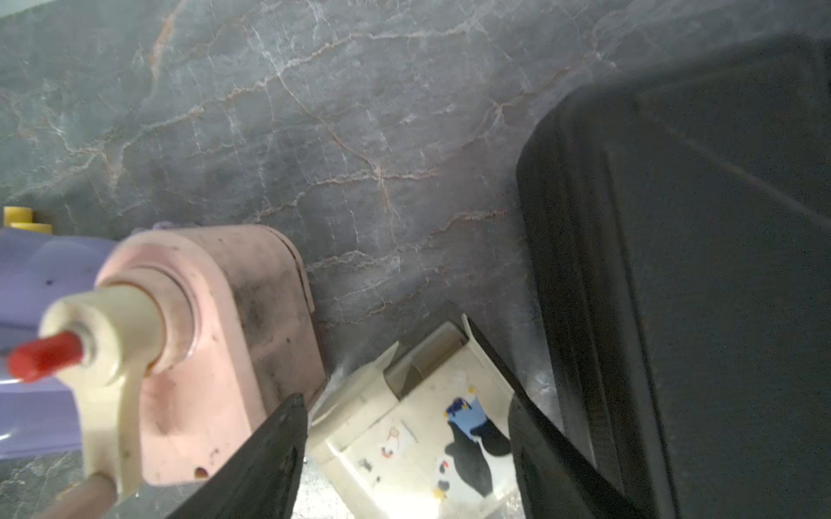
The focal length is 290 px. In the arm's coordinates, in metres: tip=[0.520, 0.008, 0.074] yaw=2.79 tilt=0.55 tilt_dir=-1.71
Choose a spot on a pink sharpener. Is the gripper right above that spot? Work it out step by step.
Pink sharpener: pixel (217, 337)
Going straight down, the gripper lands at: (414, 407)
Gap right in the picture ≈ -0.065 m
Gap up in the picture ≈ 0.024 m
Picture right, in the arm's axes = (cos(yaw), sin(yaw)) = (cos(2.79), sin(2.79)) = (-0.939, 0.344)
Picture up, in the arm's axes = (-sin(yaw), cos(yaw)) = (-0.344, -0.939)
Move = gap right × picture right + gap up × picture up = -0.065 × (-0.939, 0.344) + 0.024 × (-0.344, -0.939) = (0.053, -0.045) m
Target = tip + move = (0.520, 0.008) + (0.053, -0.045) = (0.573, -0.037) m
Length of the move = √(0.053² + (-0.045)²) = 0.070 m
Lined up (within 0.02 m)? 0.070 ≥ 0.02, so no
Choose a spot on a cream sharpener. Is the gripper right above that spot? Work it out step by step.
Cream sharpener: pixel (117, 333)
Going straight down, the gripper lands at: (414, 407)
Gap right in the picture ≈ -0.077 m
Gap up in the picture ≈ 0.028 m
Picture right, in the arm's axes = (cos(yaw), sin(yaw)) = (cos(2.79), sin(2.79)) = (-0.939, 0.344)
Picture up, in the arm's axes = (-sin(yaw), cos(yaw)) = (-0.344, -0.939)
Move = gap right × picture right + gap up × picture up = -0.077 × (-0.939, 0.344) + 0.028 × (-0.344, -0.939) = (0.063, -0.053) m
Target = tip + move = (0.520, 0.008) + (0.063, -0.053) = (0.583, -0.045) m
Length of the move = √(0.063² + (-0.053)²) = 0.082 m
Lined up (within 0.02 m)? 0.082 ≥ 0.02, so no
